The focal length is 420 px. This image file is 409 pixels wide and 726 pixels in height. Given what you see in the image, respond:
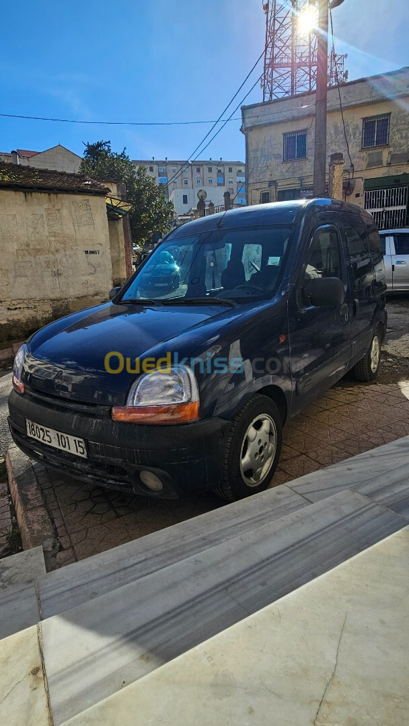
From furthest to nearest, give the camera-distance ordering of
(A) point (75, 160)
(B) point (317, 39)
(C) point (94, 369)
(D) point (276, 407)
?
(A) point (75, 160) > (B) point (317, 39) > (D) point (276, 407) > (C) point (94, 369)

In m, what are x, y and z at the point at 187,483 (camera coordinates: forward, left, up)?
(2.22, 0.09, -0.63)

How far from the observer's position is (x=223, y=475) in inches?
92.5

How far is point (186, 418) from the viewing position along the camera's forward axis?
7.09ft

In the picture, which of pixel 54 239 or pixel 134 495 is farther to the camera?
pixel 54 239

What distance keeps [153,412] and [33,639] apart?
1041 millimetres

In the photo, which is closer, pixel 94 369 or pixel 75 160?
pixel 94 369

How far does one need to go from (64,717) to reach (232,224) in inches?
125

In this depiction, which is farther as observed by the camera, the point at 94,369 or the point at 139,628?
the point at 94,369

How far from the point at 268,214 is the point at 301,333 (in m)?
1.03

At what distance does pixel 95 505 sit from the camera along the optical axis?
9.11ft

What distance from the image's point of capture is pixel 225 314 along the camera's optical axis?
261cm

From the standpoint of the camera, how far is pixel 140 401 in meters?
2.17

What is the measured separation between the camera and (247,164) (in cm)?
2586

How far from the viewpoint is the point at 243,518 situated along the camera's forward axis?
87.0 inches

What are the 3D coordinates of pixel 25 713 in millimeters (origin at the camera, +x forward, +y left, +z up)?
(1199, 508, -994)

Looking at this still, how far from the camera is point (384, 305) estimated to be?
199 inches

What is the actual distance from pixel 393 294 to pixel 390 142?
1577 centimetres

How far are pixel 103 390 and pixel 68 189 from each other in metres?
9.47

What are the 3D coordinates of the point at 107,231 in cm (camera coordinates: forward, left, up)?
(1143, 262, 355)

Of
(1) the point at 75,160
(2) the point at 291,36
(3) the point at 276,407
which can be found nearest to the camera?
(3) the point at 276,407

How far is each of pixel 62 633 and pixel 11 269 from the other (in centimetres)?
935

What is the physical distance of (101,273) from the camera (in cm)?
1129
